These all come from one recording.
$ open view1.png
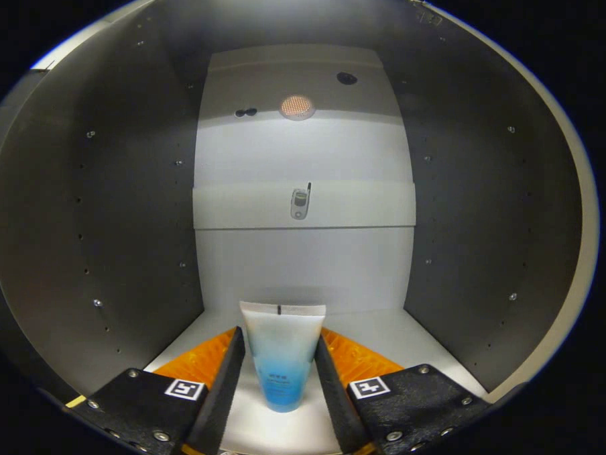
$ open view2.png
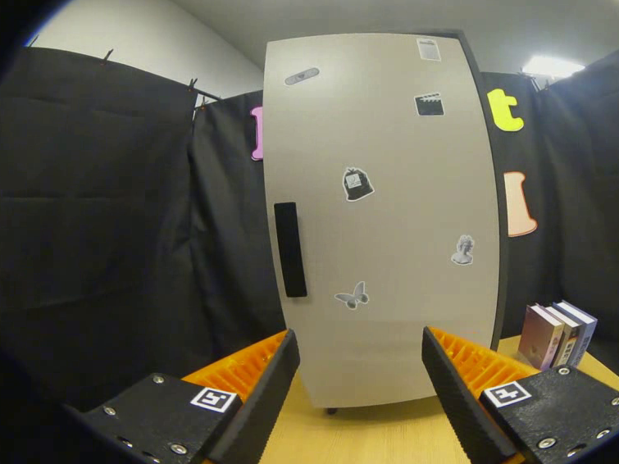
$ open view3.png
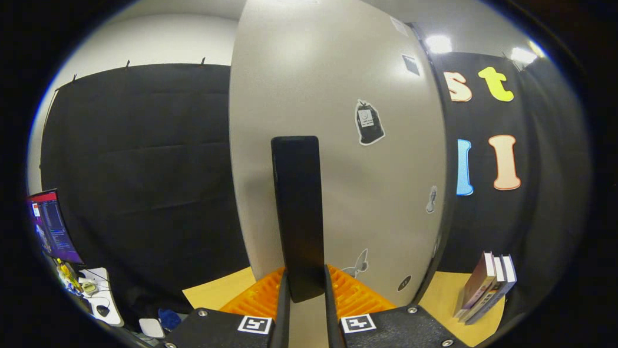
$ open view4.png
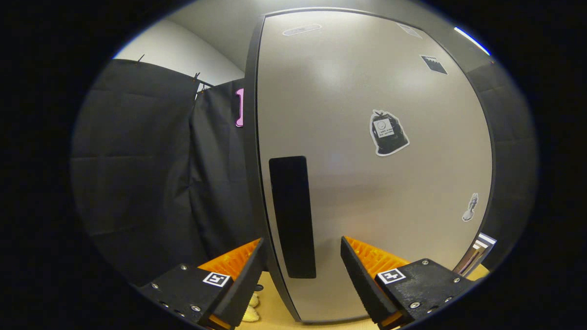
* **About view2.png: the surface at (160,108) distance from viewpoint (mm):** 998
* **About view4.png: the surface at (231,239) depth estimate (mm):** 918
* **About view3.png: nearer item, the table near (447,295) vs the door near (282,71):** door
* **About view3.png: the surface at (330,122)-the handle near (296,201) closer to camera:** handle near (296,201)
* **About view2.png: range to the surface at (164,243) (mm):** 994
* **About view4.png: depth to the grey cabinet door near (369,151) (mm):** 147
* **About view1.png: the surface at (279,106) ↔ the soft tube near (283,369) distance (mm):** 383
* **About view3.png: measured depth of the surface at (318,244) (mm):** 132
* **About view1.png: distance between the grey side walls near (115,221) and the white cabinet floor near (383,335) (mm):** 351
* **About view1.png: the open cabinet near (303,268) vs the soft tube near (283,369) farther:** open cabinet
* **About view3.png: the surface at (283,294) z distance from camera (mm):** 100
